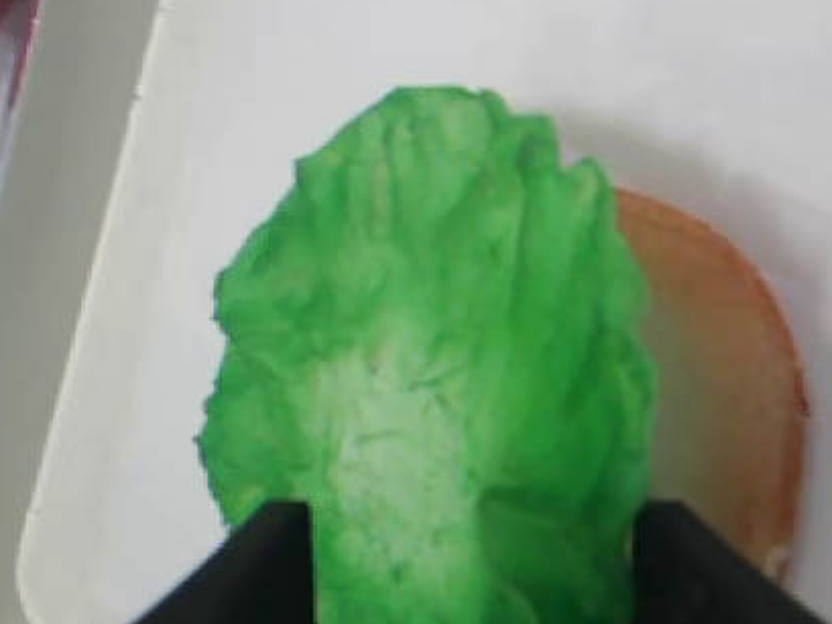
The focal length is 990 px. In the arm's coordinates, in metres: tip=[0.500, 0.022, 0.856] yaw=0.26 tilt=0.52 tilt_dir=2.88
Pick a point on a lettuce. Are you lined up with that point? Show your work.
Lettuce: pixel (438, 372)
Where the gripper would land: (470, 566)
Gap right in the picture ≈ -0.002 m
Gap up in the picture ≈ 0.024 m
Picture right, in the arm's axes = (cos(yaw), sin(yaw)) = (cos(0.26), sin(0.26)) = (0.966, 0.257)
Picture up, in the arm's axes = (-sin(yaw), cos(yaw)) = (-0.257, 0.966)
Move = gap right × picture right + gap up × picture up = -0.002 × (0.966, 0.257) + 0.024 × (-0.257, 0.966) = (-0.008, 0.023) m
Goal = tip + move = (0.500, 0.022) + (-0.008, 0.023) = (0.492, 0.045) m
Length of the move = √((-0.008)² + 0.023²) = 0.024 m
Lined up (within 0.02 m)? 0.024 ≥ 0.02, so no
